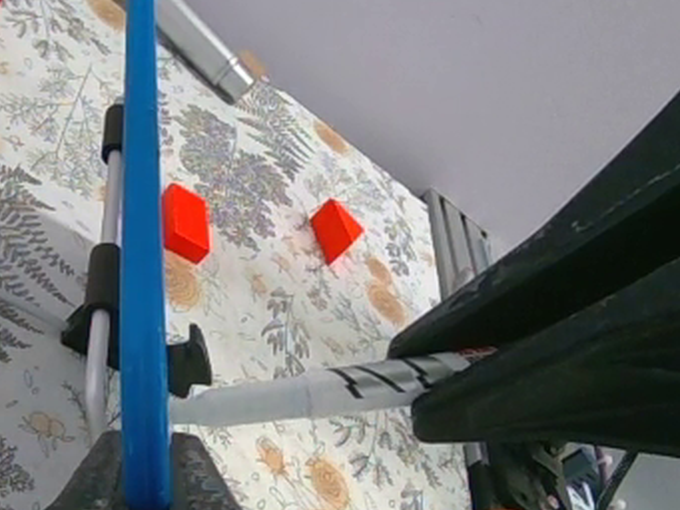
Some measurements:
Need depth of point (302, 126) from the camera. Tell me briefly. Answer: Estimated at 775 millimeters.
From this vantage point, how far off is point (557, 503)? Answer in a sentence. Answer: It's 592 millimeters away.
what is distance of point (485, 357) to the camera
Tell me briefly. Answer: 178 millimeters or so.
